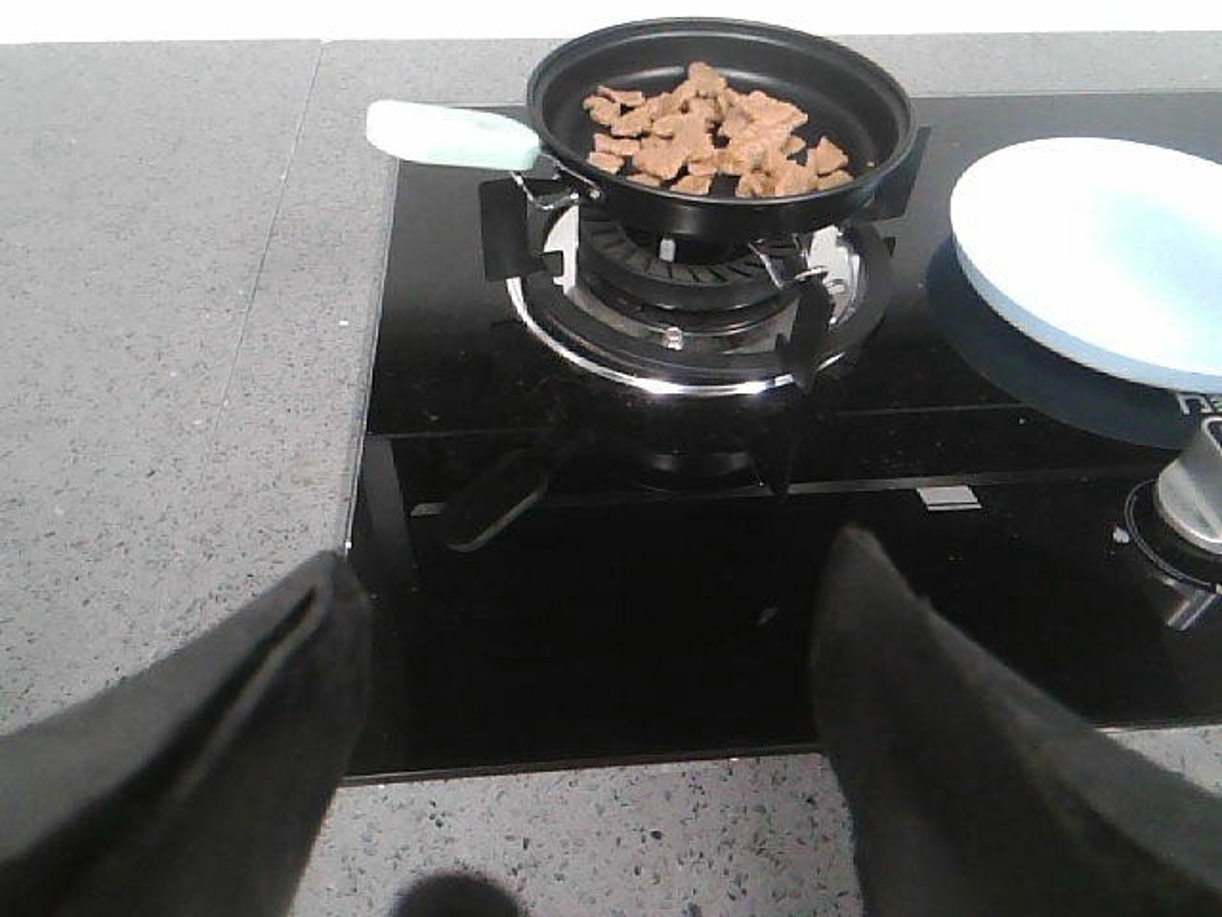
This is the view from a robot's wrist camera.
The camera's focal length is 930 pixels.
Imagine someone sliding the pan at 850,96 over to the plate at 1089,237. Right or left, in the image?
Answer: Right
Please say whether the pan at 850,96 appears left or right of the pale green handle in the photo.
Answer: Right
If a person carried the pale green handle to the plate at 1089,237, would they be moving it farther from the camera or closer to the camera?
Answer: Farther
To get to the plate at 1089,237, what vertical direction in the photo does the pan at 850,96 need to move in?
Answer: Down
